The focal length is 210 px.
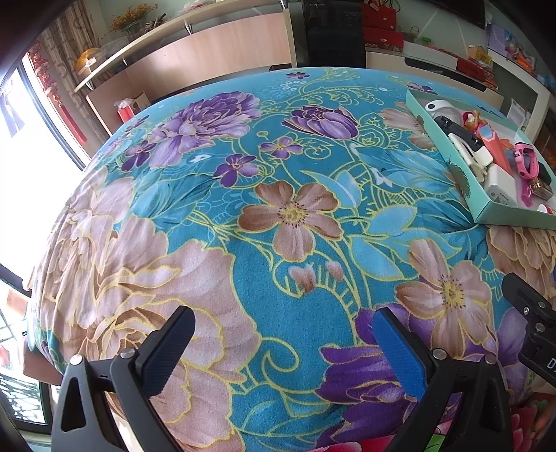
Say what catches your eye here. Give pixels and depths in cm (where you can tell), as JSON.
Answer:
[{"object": "teal floral cloth", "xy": [278, 209], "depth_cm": 16.1}, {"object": "box", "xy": [462, 174]}]

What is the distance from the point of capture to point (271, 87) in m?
0.29

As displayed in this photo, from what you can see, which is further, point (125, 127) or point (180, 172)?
point (125, 127)

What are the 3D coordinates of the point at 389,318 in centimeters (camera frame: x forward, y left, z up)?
(9.2, -5.3, -3.6)

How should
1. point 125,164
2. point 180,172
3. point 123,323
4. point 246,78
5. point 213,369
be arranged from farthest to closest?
point 246,78 → point 125,164 → point 180,172 → point 123,323 → point 213,369

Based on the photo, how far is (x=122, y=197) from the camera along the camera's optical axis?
20.7 cm

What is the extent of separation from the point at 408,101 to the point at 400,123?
71 mm

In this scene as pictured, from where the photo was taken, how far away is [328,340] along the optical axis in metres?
0.11

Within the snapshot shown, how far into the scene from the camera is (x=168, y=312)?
131 mm

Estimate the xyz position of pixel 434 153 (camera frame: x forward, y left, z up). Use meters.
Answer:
(0.177, -0.169, 0.101)

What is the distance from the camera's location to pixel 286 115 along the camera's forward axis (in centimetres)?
23.8

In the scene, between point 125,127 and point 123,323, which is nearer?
point 123,323

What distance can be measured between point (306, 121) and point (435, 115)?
16.3 cm

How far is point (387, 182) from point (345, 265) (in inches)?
3.49

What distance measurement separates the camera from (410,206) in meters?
0.15

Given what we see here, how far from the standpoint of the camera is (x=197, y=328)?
0.12 meters

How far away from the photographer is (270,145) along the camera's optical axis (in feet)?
0.68

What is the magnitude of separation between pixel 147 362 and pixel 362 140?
0.25m
